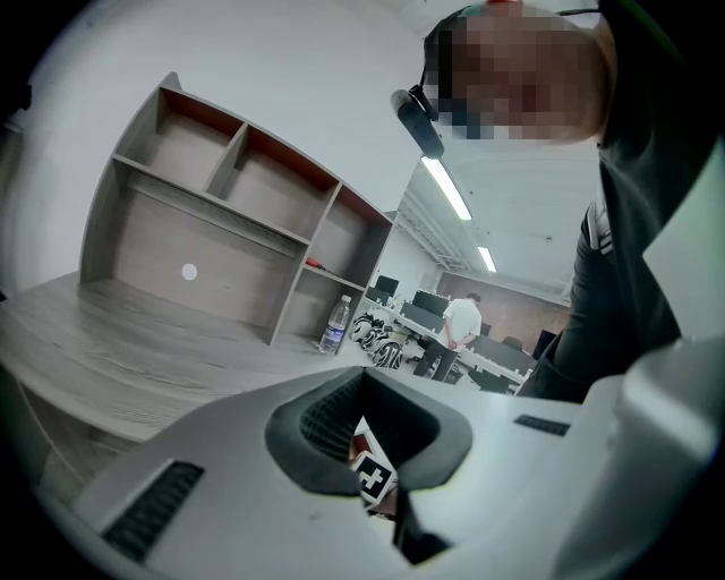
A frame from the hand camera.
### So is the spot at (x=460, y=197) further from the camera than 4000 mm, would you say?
Nope

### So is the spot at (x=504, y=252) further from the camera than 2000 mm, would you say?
Yep

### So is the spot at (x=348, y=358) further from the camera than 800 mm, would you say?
Nope

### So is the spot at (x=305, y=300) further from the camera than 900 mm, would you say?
Nope

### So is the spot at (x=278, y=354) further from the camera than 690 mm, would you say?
Nope

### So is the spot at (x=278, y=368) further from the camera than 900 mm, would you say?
Nope

